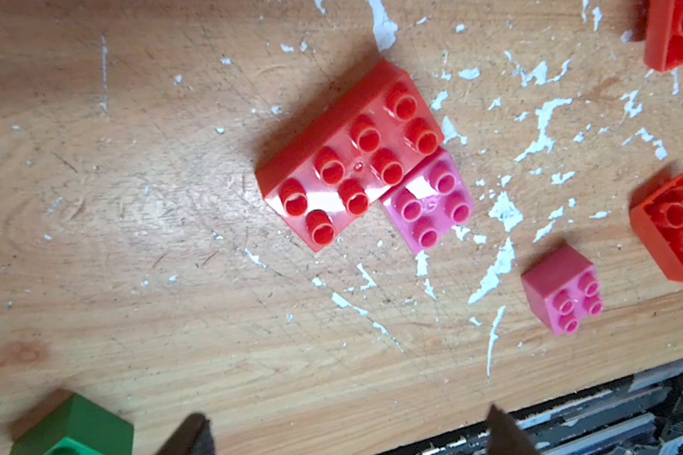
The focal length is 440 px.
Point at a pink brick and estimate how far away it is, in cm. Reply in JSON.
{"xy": [560, 285], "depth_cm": 22.4}
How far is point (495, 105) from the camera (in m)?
0.189
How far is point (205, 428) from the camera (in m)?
0.093
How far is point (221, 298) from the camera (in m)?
0.182
